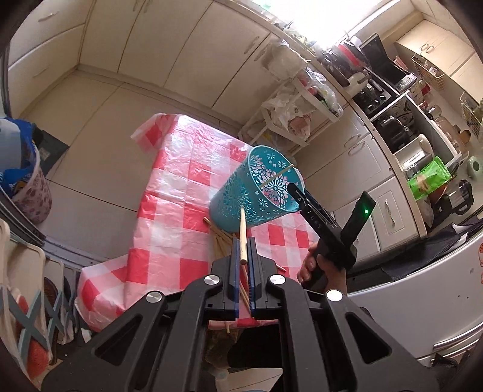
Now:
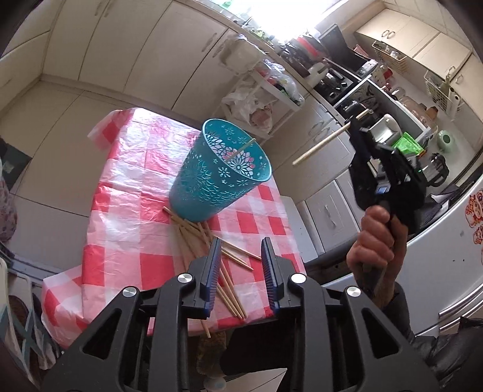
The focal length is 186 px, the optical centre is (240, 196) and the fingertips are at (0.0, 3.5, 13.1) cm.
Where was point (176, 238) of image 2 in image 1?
[213, 246]
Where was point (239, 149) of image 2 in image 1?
[278, 172]
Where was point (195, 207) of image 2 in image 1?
[233, 222]
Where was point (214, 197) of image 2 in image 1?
[251, 218]
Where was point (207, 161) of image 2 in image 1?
[249, 190]
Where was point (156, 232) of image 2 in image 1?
[196, 240]
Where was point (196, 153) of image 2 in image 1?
[239, 179]
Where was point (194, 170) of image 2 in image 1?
[236, 194]
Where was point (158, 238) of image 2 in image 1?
[197, 246]
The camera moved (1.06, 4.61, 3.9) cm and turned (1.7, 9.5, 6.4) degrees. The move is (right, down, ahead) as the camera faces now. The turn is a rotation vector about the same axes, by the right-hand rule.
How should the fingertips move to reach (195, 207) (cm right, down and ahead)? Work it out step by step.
Match in image 1: (233, 222)
Lens distortion: small
Without the rotation = (233, 222) rotated by (-1.7, -9.5, -6.4) degrees = (205, 231)
Disparity in y = 231 - 207 = 24 px
Pixels from centre = 231 - 196 = 35 px
Depth = (focal length * move down - pixels from centre * move ahead) / disparity = (186 * 4.61 - 35 * 3.9) / 24 = (857.46 - 136.5) / 24 = 720.96 / 24 = 30.0 cm
Right of the camera = (x - centre x) * depth / focal length = (195 - 240) * 30.0 / 186 = -7.3 cm
Down from the camera = (y - centre y) * depth / focal length = (207 - 196) * 30.0 / 186 = 1.8 cm
From the fingertips = (right, down, depth) - fingertips = (-7.3, 1.8, 30.0) - (0.0, 3.5, 13.1) = (-7.3, -1.7, 16.9) cm
Would closing now pinch that exact spot? no
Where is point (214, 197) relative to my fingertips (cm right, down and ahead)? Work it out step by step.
Match in image 1: (251, 218)
Lens distortion: small
Without the rotation = (251, 218) rotated by (-1.7, -9.5, -6.4) degrees = (223, 224)
Disparity in y = 224 - 197 = 27 px
Pixels from centre = 224 - 196 = 28 px
Depth = (focal length * move down - pixels from centre * move ahead) / disparity = (186 * 4.61 - 28 * 3.9) / 27 = (857.46 - 109.2) / 27 = 748.26 / 27 = 27.7 cm
Right of the camera = (x - centre x) * depth / focal length = (214 - 240) * 27.7 / 186 = -3.9 cm
Down from the camera = (y - centre y) * depth / focal length = (197 - 196) * 27.7 / 186 = 0.1 cm
From the fingertips = (right, down, depth) - fingertips = (-3.9, 0.1, 27.7) - (0.0, 3.5, 13.1) = (-3.9, -3.4, 14.6) cm
Would closing now pinch that exact spot? no
